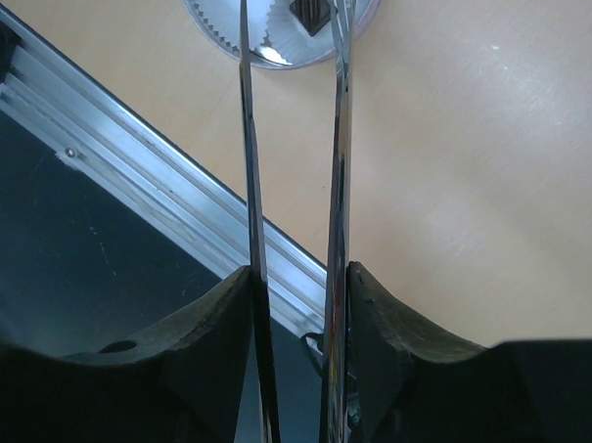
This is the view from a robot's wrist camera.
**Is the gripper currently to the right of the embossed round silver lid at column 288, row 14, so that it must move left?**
yes

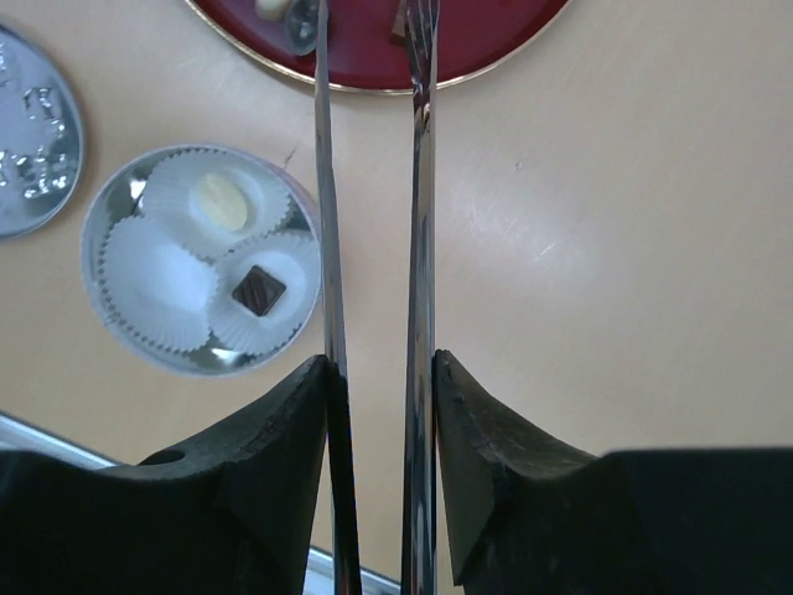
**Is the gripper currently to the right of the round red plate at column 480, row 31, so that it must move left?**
no

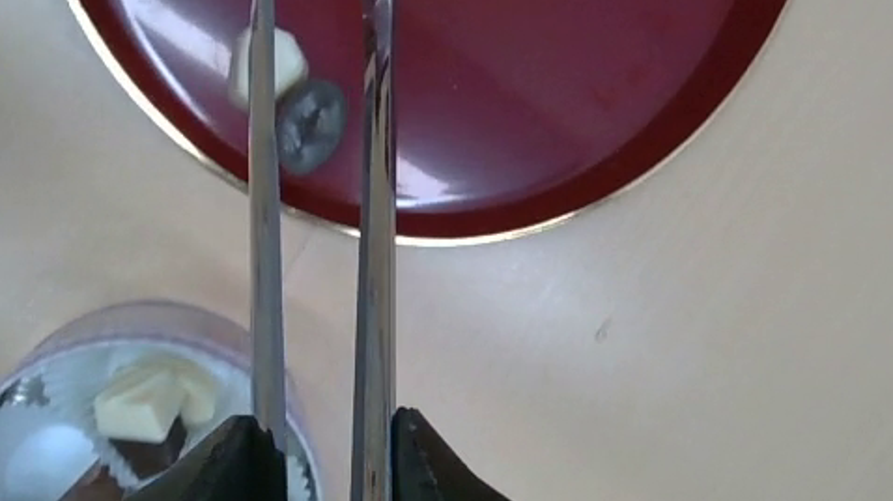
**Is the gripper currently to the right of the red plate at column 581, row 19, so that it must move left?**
no

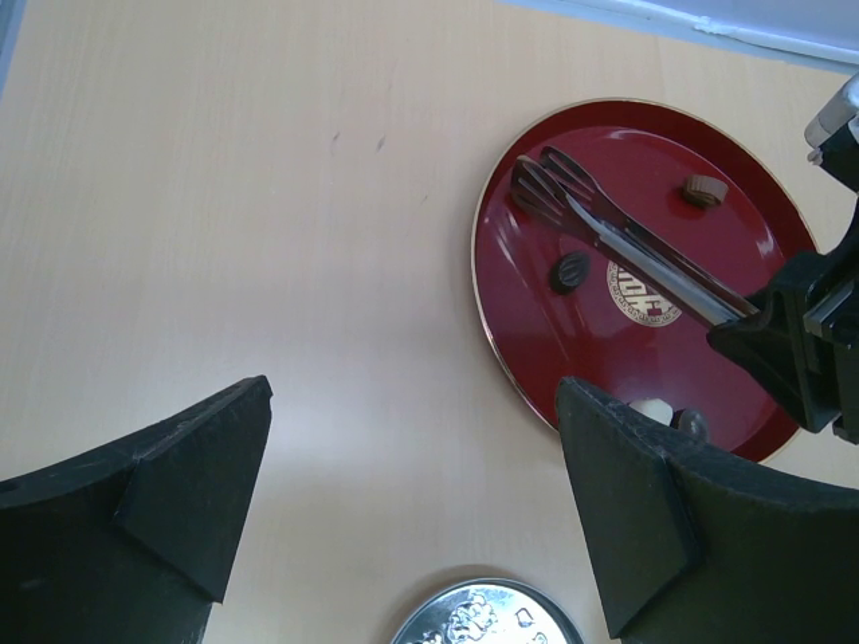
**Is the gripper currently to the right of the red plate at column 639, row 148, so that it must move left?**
no

